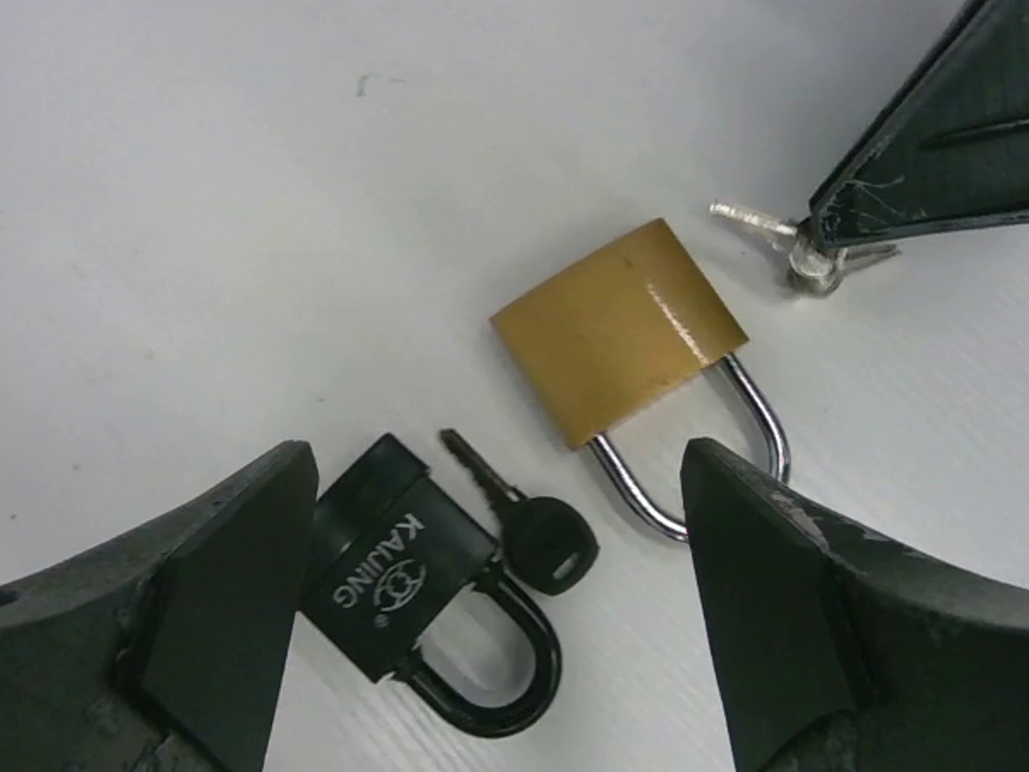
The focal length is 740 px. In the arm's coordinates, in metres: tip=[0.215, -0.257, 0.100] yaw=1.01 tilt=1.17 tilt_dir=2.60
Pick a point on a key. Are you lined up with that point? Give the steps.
Key: at (550, 545)
Spot straight below the gripper: (518, 500)
Gap right in the picture ≈ 0.010 m
Gap up in the picture ≈ -0.014 m
Picture right, in the arm's axes = (cos(yaw), sin(yaw)) = (cos(1.01), sin(1.01)) = (0.532, 0.847)
Picture up, in the arm's axes = (-sin(yaw), cos(yaw)) = (-0.847, 0.532)
Move = gap right × picture right + gap up × picture up = 0.010 × (0.532, 0.847) + (-0.014) × (-0.847, 0.532) = (0.017, 0.001) m
New position = tip + move = (0.215, -0.257) + (0.017, 0.001) = (0.232, -0.256) m
Distance to move = √(0.017² + 0.001²) = 0.017 m
Lined up (within 0.02 m)? 0.017 < 0.02, so yes
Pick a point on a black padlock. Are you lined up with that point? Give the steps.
Black padlock: at (404, 548)
Spot straight below the gripper: (518, 500)
Gap right in the picture ≈ -0.031 m
Gap up in the picture ≈ -0.016 m
Picture right, in the arm's axes = (cos(yaw), sin(yaw)) = (cos(1.01), sin(1.01)) = (0.532, 0.847)
Picture up, in the arm's axes = (-sin(yaw), cos(yaw)) = (-0.847, 0.532)
Move = gap right × picture right + gap up × picture up = -0.031 × (0.532, 0.847) + (-0.016) × (-0.847, 0.532) = (-0.003, -0.035) m
New position = tip + move = (0.215, -0.257) + (-0.003, -0.035) = (0.212, -0.292) m
Distance to move = √((-0.003)² + (-0.035)²) = 0.035 m
Lined up (within 0.02 m)? 0.035 ≥ 0.02, so no
